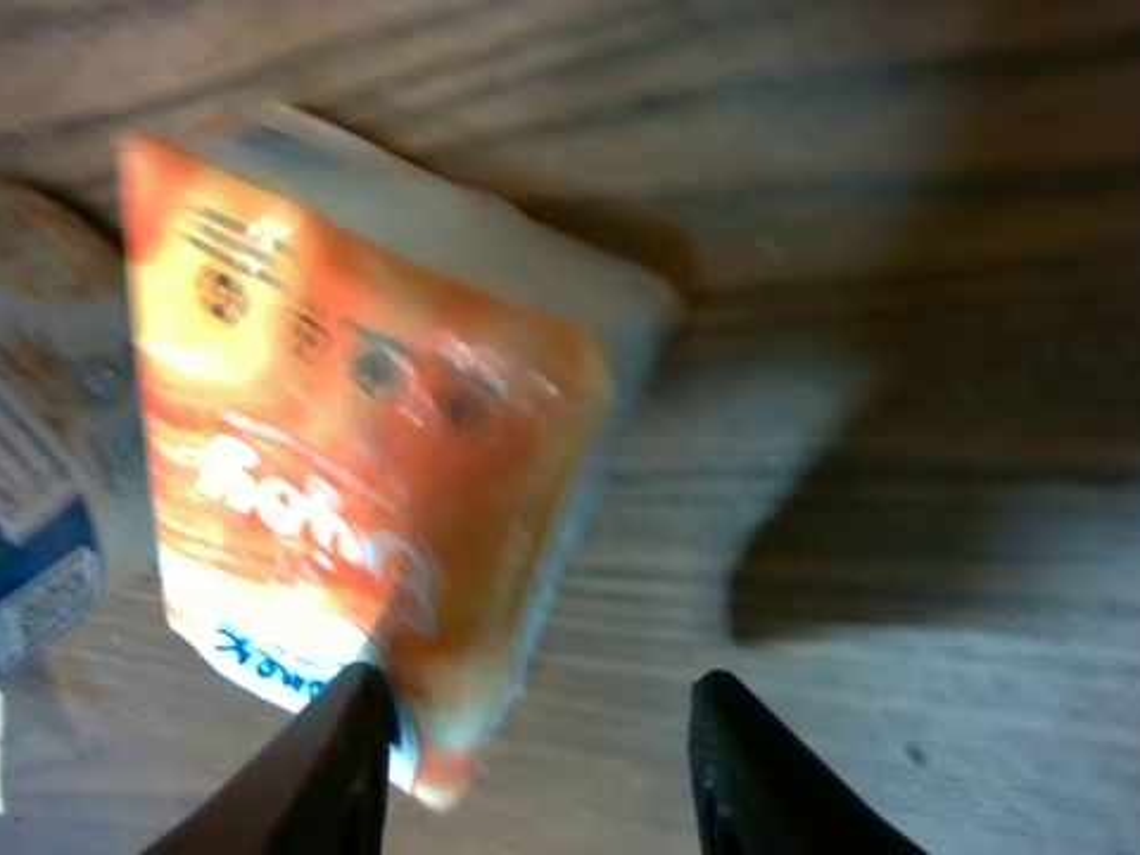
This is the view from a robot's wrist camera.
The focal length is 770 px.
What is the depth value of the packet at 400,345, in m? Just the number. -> 0.077
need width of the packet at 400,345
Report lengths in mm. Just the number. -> 54
